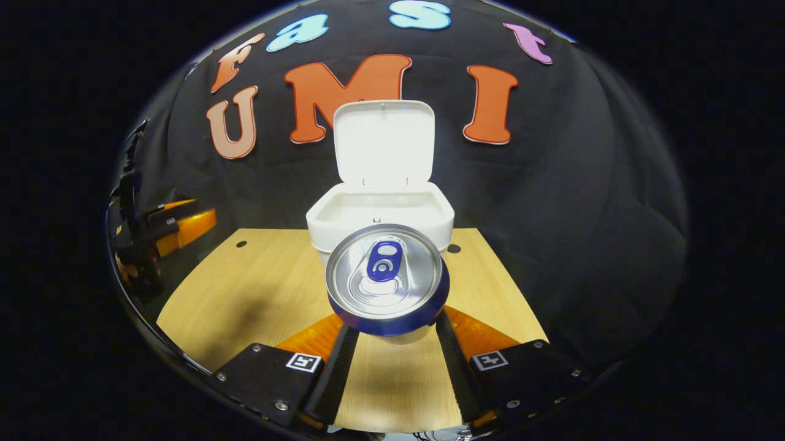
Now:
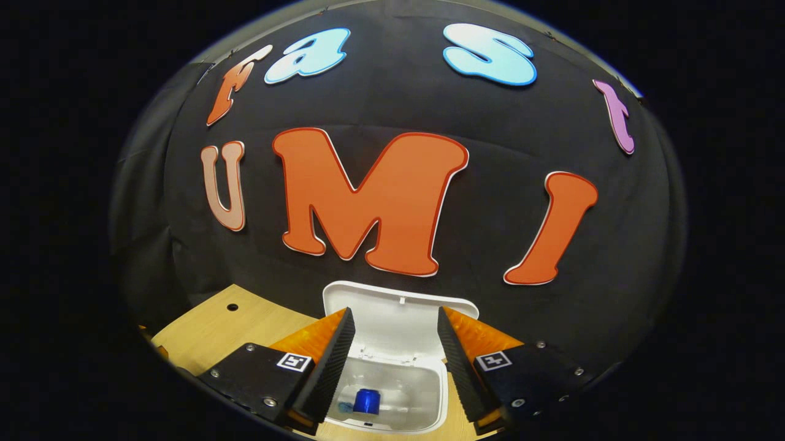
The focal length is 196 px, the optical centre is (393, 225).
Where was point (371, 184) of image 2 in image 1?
[355, 82]
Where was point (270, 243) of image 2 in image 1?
[278, 149]
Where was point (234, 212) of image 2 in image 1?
[244, 138]
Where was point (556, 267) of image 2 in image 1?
[506, 128]
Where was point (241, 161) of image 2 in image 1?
[255, 97]
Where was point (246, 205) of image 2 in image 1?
[257, 126]
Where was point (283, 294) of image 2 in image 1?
[288, 206]
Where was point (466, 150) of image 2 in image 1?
[409, 58]
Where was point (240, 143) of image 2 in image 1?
[254, 86]
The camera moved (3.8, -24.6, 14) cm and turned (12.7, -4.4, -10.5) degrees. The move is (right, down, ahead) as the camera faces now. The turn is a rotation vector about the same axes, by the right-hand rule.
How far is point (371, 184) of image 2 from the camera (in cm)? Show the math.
Match in image 1: (355, 82)
Lens distortion: too large to triangulate
Depth ≈ 29.7 cm
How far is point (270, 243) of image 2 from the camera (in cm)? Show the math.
Match in image 1: (278, 149)
Lens distortion: too large to triangulate
Depth ≈ 40.8 cm
